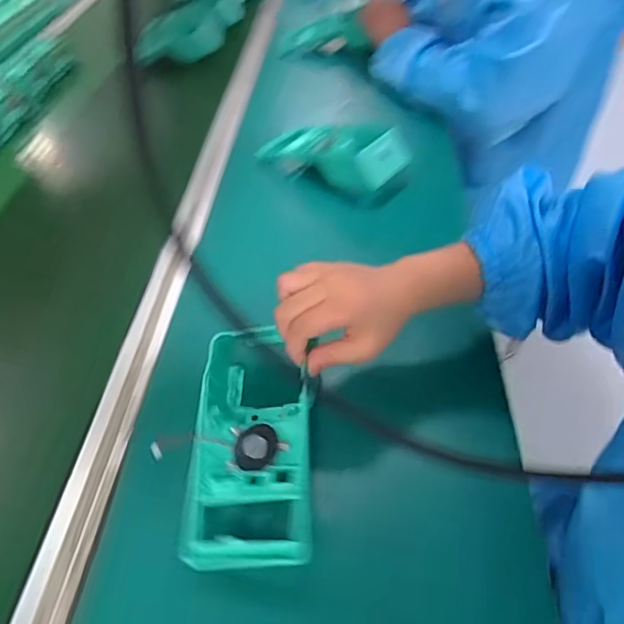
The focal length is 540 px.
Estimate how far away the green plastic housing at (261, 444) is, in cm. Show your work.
Endpoints: (239, 332), (229, 570)
Physical size ~ 17.8 cm
Size in pixels = sqrt((239 - 229)**2 + (570 - 332)**2) = 238 px
Distance = focal length * physical size / size in pixels = 540 * 17.8 / 238 = 40.4 cm
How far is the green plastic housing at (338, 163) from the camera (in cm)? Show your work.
Endpoints: (255, 155), (410, 163)
Physical size ~ 19.3 cm
Size in pixels = sqrt((410 - 255)**2 + (163 - 155)**2) = 155 px
Distance = focal length * physical size / size in pixels = 540 * 19.3 / 155 = 67.2 cm
